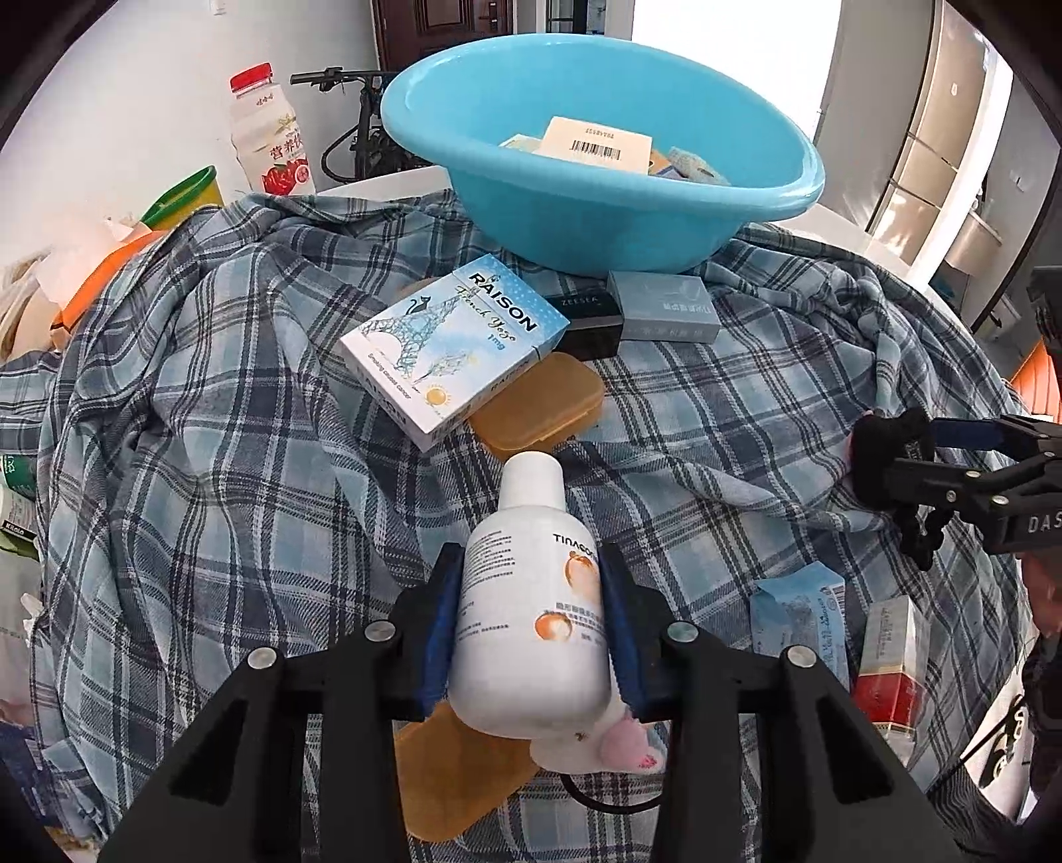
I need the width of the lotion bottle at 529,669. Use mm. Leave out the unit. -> 34
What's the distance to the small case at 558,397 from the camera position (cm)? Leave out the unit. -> 18.3
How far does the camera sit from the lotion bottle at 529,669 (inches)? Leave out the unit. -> 2.9
